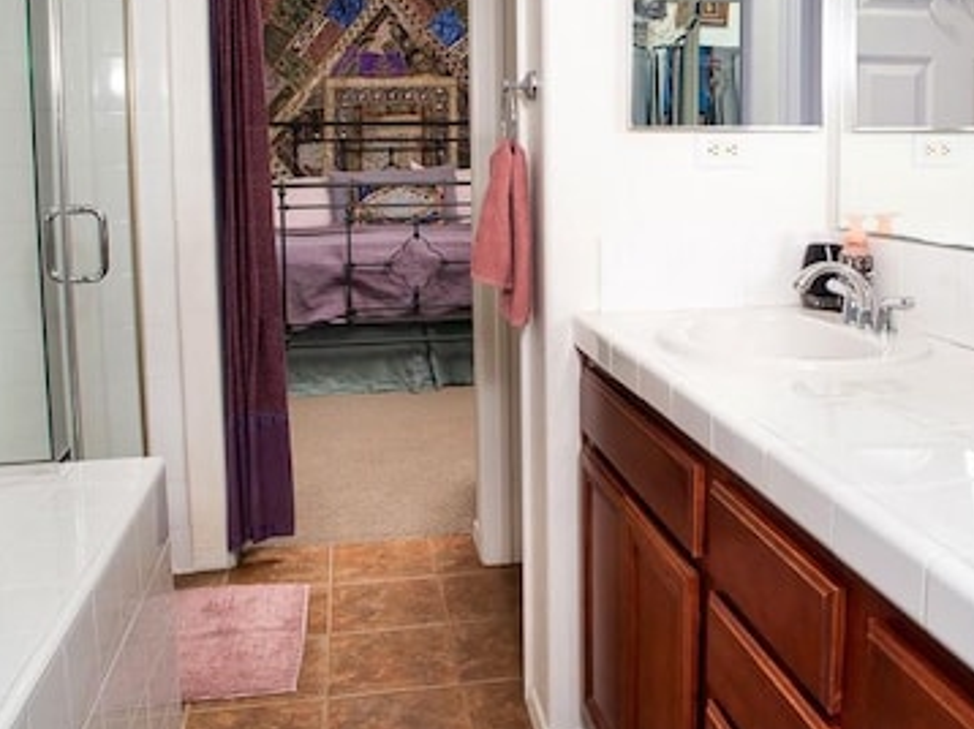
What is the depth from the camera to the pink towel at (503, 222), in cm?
199.0
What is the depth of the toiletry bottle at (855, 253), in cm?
185.4
